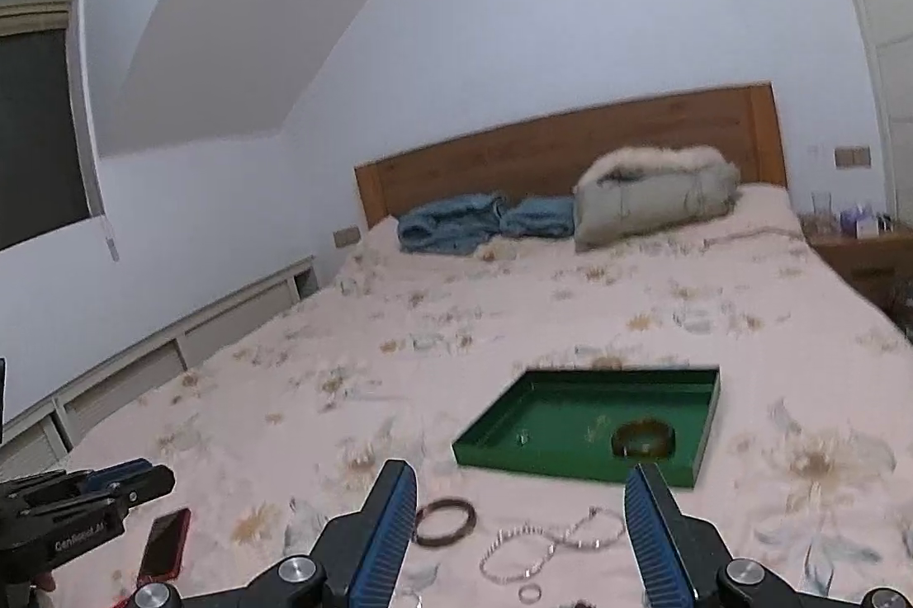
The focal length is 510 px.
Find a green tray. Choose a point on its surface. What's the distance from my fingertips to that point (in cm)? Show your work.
Where the fingertips would meet: at (525, 479), depth ≈ 12.9 cm
Green tray: at (702, 437), depth ≈ 51.9 cm
Forward = object depth − fingertip depth = 51.9 − 12.9 = 39.0 cm
Right of the fingertips ≈ 19.5 cm
Down from the fingertips ≈ 6.9 cm
Distance = √(forward² + right² + down²) = √(39.0² + 19.5² + 6.9²) = 44.1 cm
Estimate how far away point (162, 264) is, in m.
1.69
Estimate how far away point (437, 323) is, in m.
1.23
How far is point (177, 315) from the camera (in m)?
1.75
